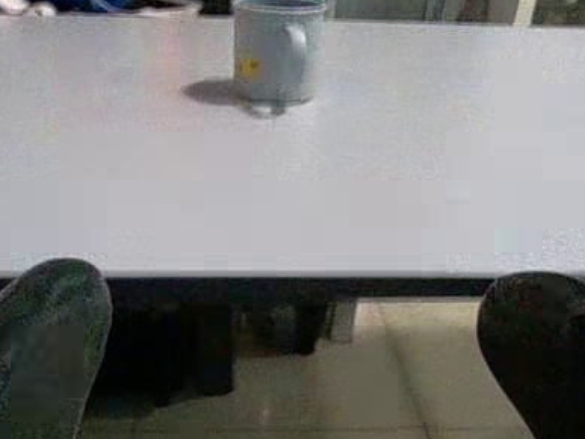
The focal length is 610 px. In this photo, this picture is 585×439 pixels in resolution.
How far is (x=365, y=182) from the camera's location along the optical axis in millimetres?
394

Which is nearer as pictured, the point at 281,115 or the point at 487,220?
the point at 487,220

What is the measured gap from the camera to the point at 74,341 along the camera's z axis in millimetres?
83

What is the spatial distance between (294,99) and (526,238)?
0.850 feet

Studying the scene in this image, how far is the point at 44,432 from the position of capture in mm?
72

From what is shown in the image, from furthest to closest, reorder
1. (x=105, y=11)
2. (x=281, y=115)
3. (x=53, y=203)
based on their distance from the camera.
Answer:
(x=105, y=11) → (x=281, y=115) → (x=53, y=203)

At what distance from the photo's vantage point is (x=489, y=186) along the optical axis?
15.72 inches

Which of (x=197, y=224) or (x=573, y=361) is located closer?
(x=573, y=361)

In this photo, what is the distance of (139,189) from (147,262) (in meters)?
0.087

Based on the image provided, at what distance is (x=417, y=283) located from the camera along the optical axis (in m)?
0.299

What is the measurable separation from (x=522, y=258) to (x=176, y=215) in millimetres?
185

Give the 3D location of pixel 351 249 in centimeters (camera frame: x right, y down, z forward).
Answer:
(3.1, 1.6, 31.6)

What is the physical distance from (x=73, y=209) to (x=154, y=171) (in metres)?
0.070

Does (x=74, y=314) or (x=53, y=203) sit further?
(x=53, y=203)

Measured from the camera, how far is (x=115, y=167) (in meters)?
0.392

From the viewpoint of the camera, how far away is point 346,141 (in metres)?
0.459

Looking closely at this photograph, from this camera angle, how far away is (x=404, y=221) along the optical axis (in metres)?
0.349

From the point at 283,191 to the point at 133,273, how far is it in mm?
125

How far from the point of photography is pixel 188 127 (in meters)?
0.466

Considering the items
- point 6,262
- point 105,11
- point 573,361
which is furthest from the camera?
point 105,11

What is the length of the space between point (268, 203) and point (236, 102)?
0.652ft

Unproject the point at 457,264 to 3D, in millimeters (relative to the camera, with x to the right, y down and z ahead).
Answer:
(83, 23, 309)

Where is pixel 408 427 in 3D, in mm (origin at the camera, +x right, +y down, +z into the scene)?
(222, 397, 1151)
